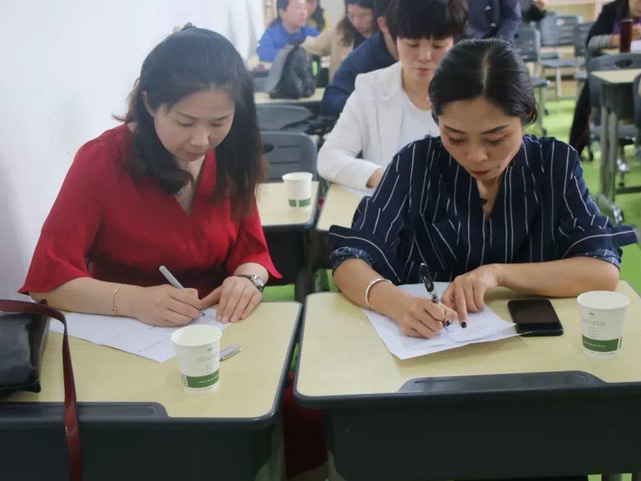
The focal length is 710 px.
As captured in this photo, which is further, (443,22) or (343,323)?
(443,22)

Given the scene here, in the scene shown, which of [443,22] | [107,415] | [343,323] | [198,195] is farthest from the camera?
[443,22]

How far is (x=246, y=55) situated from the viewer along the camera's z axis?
628 centimetres

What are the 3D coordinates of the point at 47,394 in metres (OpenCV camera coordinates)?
(-0.46, 0.26, 1.20)

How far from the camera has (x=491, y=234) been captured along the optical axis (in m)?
1.58

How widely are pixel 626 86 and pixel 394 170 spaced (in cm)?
265

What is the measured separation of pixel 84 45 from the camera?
2089mm

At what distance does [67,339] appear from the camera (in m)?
1.20

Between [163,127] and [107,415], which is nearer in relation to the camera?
[107,415]

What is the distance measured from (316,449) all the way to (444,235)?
56cm

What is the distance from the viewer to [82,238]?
1.57m

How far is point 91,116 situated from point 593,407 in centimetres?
165

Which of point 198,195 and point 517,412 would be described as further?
point 198,195

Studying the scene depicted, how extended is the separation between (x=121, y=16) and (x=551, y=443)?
6.56ft

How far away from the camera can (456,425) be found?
119 centimetres

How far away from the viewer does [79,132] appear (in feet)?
6.78

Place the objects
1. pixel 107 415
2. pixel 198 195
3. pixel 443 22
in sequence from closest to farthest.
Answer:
1. pixel 107 415
2. pixel 198 195
3. pixel 443 22

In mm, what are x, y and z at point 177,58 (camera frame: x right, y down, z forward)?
(-303, -387, 1505)

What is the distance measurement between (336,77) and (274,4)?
4.09 meters

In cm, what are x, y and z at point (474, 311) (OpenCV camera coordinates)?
(30, 14, 138)

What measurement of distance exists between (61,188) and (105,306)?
31 centimetres

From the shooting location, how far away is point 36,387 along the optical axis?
118 centimetres

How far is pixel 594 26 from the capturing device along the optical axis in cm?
529
